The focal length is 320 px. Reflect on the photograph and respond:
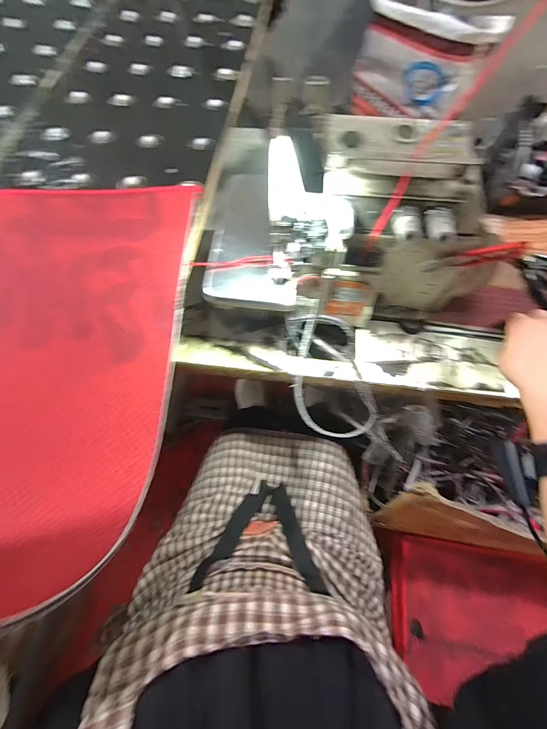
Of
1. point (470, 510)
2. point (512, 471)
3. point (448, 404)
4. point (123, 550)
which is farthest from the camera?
point (123, 550)

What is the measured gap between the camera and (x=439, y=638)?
662mm

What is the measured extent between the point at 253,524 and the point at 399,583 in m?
0.412

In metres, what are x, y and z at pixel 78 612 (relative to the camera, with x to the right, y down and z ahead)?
(-0.556, 0.709, 0.906)

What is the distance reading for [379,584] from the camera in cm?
50.8

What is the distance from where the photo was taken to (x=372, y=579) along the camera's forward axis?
492 millimetres

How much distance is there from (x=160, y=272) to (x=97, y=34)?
651mm

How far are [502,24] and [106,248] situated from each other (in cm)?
118.7

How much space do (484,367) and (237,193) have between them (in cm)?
43.7

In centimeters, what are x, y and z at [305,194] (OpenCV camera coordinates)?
(3.4, -17.9, 33.6)

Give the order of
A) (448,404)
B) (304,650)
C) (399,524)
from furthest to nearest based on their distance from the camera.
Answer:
1. (448,404)
2. (399,524)
3. (304,650)

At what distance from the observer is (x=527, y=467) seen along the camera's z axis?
354 millimetres

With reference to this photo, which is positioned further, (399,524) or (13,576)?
(399,524)

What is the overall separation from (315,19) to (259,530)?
1936 millimetres

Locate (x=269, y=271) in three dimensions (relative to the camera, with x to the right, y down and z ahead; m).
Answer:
(-0.005, -0.121, 0.413)

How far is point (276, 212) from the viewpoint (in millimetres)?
352

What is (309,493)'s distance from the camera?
56.6 cm

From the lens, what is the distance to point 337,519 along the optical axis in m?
0.536

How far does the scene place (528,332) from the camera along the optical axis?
0.389m

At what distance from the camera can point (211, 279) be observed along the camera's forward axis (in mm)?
415

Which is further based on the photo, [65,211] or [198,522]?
[198,522]

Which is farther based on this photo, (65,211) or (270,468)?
(270,468)

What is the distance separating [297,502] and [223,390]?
736 mm
